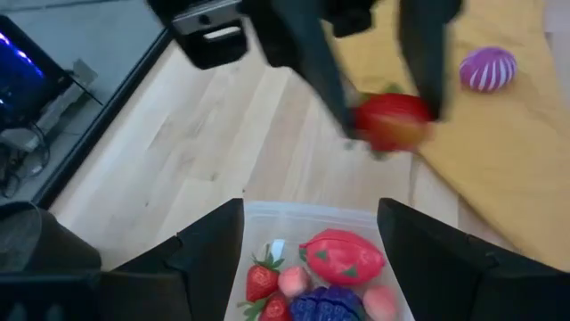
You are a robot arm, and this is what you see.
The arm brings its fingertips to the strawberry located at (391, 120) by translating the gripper 21 millimeters right, 38 millimeters up and 13 millimeters back.
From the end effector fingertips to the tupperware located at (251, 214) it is 187 millimeters.
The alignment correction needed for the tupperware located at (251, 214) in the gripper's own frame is 46 millimeters left and 91 millimeters down.
